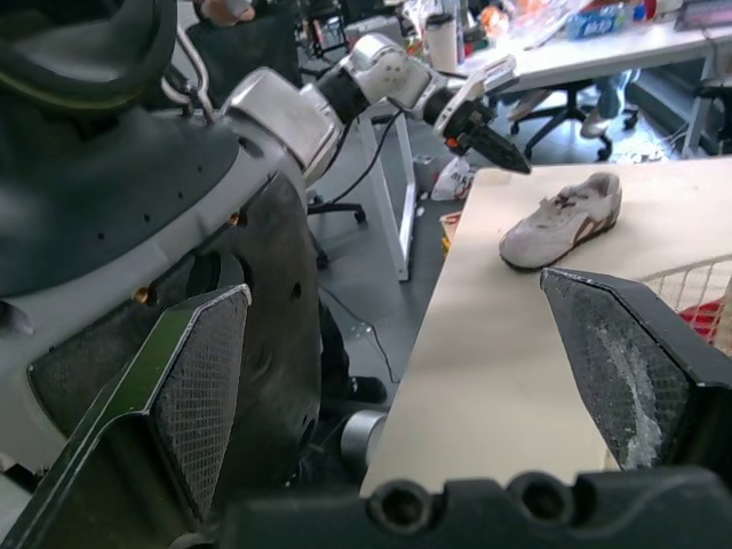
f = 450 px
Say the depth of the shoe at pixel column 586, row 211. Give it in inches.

20 in

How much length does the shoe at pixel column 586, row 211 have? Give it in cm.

15 cm

